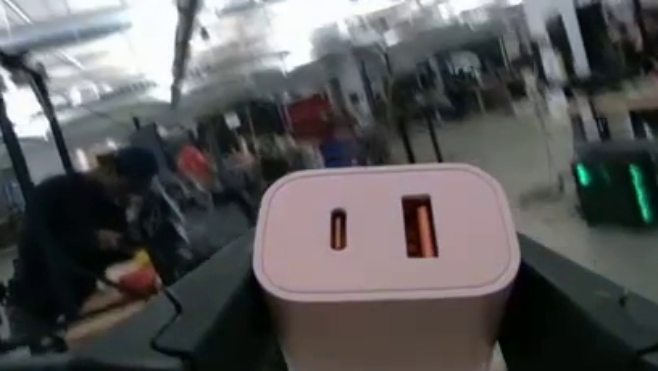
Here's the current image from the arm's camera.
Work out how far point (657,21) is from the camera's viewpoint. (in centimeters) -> Approximately 342.5 cm.
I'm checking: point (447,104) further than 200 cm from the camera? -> yes
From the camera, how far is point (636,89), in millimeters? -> Estimated at 3249 mm.
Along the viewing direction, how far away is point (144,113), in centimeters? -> 508.3 cm from the camera.
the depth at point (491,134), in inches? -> About 206.5 in from the camera.
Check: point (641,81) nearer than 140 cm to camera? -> no
